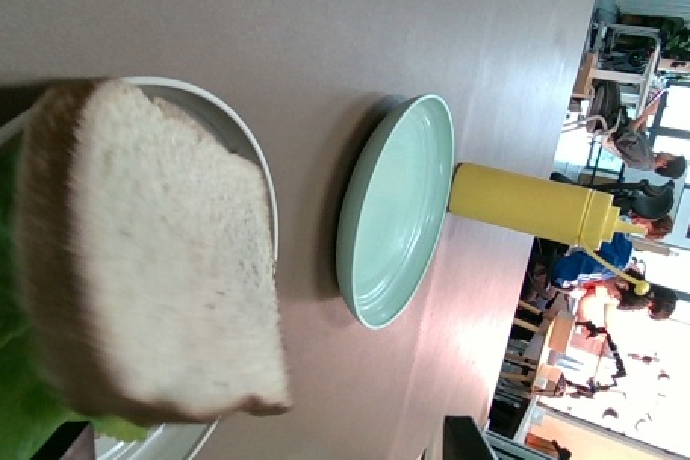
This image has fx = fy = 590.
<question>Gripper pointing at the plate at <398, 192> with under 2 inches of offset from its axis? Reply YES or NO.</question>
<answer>NO</answer>
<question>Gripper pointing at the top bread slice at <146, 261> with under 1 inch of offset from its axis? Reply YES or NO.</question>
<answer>NO</answer>
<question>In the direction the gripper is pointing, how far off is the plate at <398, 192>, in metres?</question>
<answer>0.358 metres</answer>
